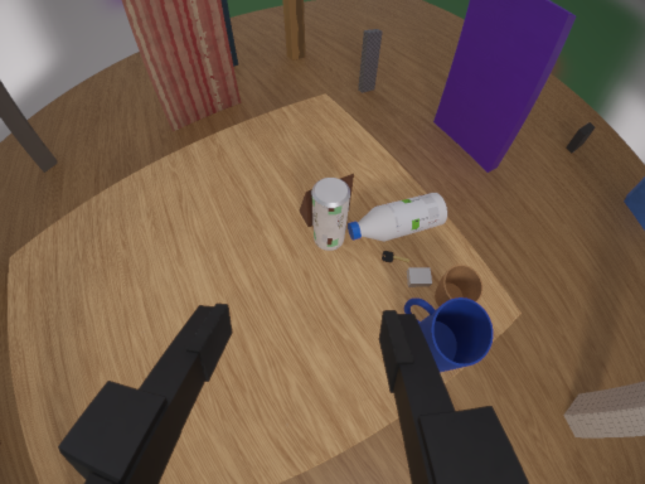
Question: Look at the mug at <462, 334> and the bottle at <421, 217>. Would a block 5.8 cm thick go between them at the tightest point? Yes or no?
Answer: Yes

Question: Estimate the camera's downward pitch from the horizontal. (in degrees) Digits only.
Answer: 61

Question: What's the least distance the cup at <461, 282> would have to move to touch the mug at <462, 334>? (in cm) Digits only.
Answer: 1.2

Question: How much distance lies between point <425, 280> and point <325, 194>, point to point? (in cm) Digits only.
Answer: 21.8

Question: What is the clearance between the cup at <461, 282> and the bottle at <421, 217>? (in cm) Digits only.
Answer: 9.0

